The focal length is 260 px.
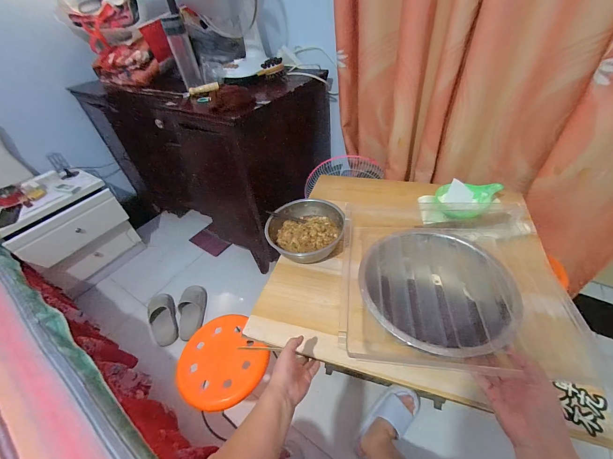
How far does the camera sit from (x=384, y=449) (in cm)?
73.6

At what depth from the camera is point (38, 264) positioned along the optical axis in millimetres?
1155

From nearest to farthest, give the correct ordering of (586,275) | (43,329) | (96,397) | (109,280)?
1. (96,397)
2. (43,329)
3. (586,275)
4. (109,280)

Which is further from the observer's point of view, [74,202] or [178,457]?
[74,202]

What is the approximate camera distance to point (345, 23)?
91.4cm

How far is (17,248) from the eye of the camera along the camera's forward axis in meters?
1.082

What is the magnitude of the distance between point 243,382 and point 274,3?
4.819 ft

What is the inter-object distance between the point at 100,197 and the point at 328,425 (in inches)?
56.06

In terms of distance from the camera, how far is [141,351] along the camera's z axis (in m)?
1.136

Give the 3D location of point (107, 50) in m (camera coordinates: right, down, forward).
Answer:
(-0.932, -0.840, 1.230)

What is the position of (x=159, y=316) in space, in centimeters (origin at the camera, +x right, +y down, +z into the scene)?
(-68.5, 40.5, 122.4)

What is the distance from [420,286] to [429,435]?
0.703 meters

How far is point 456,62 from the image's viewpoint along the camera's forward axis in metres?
0.796

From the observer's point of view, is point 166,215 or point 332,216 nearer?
point 332,216

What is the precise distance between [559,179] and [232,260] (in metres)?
1.759

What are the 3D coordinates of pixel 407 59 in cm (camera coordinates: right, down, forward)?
(31.5, -52.9, 81.4)

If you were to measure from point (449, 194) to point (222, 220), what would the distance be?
1072 millimetres

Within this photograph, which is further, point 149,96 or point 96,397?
point 149,96

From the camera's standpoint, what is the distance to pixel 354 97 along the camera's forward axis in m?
1.046

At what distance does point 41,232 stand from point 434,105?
1665mm

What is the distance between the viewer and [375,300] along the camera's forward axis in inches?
20.20

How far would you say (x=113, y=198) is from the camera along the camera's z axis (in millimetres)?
1344

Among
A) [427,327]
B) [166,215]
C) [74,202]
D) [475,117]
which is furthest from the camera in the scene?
[166,215]
